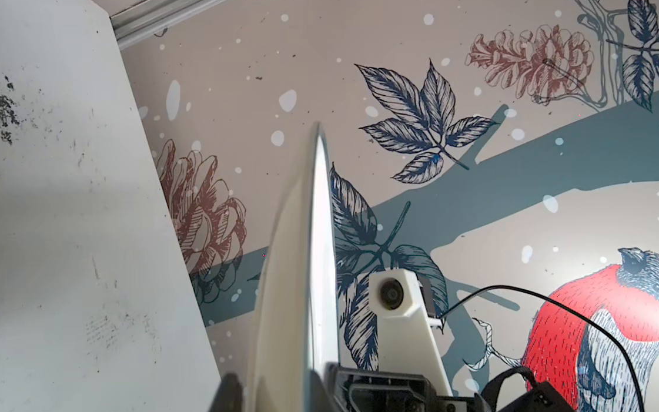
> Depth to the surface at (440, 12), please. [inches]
Approximately 24.9 inches.
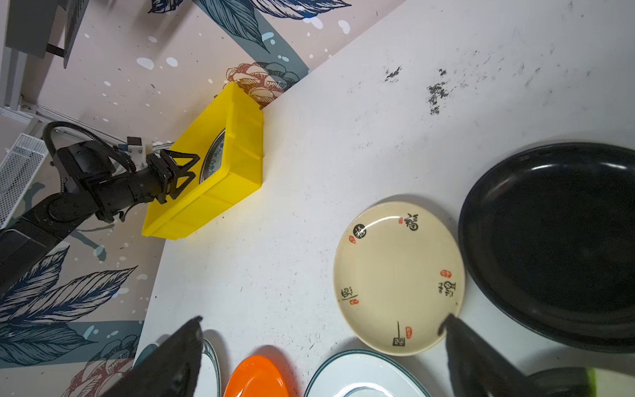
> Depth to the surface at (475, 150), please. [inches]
Approximately 10.4 inches.
